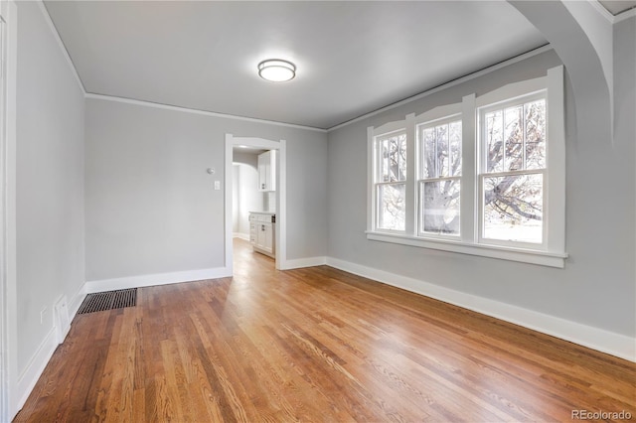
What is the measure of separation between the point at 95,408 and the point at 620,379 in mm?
3234

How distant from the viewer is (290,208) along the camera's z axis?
5430 millimetres

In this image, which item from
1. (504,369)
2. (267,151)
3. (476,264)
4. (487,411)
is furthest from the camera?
(267,151)

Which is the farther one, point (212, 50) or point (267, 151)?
point (267, 151)

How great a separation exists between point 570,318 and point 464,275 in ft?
3.19

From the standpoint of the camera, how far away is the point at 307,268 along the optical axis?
5.45m

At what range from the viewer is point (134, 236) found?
4203mm

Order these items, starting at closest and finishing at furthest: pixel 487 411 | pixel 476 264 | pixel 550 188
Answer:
pixel 487 411 → pixel 550 188 → pixel 476 264

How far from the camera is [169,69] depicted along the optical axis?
10.4 feet

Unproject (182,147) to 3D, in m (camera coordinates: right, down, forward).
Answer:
(-2.01, -0.95, 4.50)

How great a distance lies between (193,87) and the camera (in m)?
3.67

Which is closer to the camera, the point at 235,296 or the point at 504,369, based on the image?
the point at 504,369

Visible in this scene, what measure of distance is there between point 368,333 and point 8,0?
10.6 feet

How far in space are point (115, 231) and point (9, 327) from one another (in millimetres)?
2718

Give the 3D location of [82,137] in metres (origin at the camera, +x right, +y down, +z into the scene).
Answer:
(-2.94, -0.93, 3.79)

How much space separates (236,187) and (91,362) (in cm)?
873

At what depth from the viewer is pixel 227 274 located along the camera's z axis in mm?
4812

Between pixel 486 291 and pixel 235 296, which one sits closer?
pixel 486 291

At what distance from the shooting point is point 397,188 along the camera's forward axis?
4.40 meters

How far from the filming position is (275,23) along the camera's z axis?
237 cm

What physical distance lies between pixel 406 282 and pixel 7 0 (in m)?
4.30

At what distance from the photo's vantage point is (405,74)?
3340mm

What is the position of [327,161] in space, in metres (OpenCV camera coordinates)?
(0.18, -0.96, 5.80)
